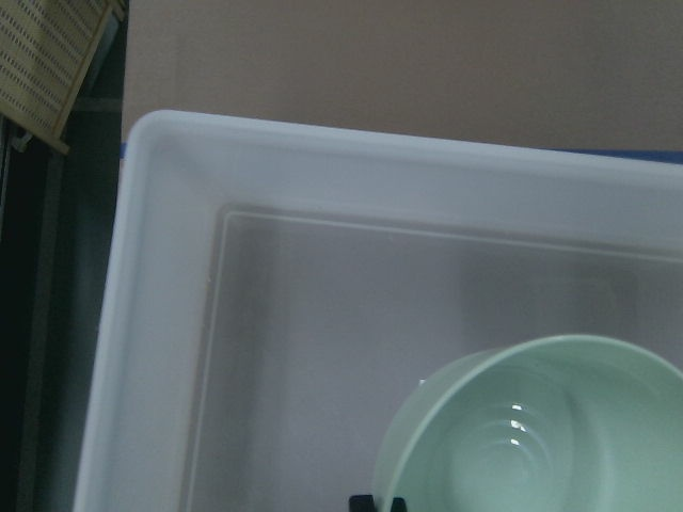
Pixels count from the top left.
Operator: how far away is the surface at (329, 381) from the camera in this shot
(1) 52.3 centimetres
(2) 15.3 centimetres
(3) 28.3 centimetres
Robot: 3
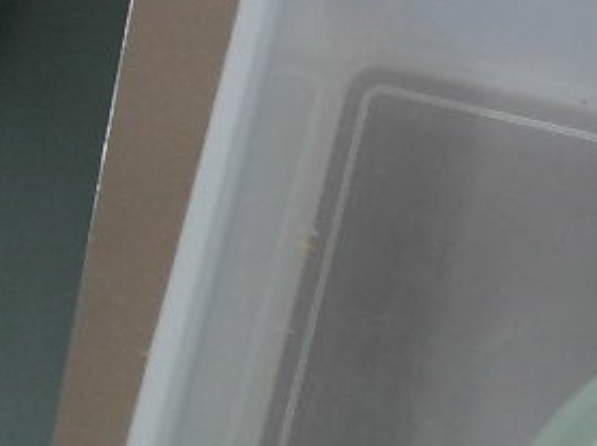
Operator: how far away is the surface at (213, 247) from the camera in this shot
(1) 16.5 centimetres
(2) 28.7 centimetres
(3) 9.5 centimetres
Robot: 1
